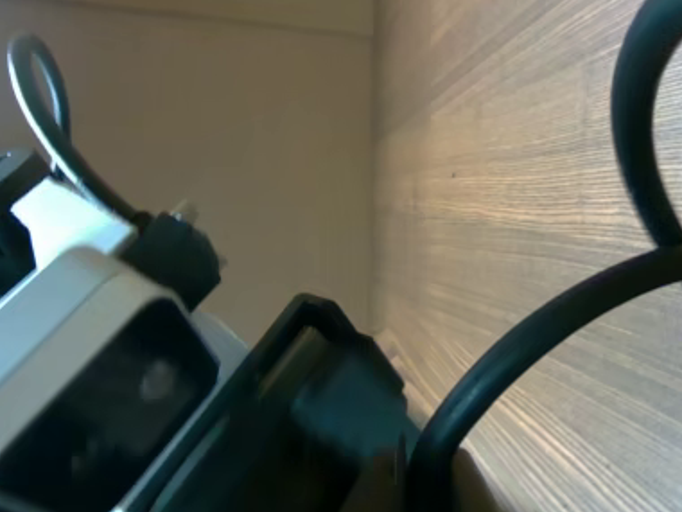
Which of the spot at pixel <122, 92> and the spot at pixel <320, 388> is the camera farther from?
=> The spot at pixel <122, 92>
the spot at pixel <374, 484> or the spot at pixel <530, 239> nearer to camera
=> The spot at pixel <374, 484>
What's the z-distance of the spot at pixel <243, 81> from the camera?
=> Approx. 888 mm
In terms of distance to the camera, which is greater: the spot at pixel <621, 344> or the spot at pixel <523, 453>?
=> The spot at pixel <523, 453>
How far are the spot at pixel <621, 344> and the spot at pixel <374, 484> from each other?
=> Approx. 260 mm
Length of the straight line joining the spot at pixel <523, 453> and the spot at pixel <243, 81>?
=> Approx. 682 mm
